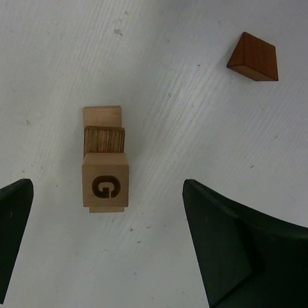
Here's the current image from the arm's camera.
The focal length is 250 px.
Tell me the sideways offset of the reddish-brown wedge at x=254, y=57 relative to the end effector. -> 11.2 centimetres to the right.
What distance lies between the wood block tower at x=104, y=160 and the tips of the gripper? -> 2.8 centimetres.
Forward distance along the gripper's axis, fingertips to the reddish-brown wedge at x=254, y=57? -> 10.1 centimetres.
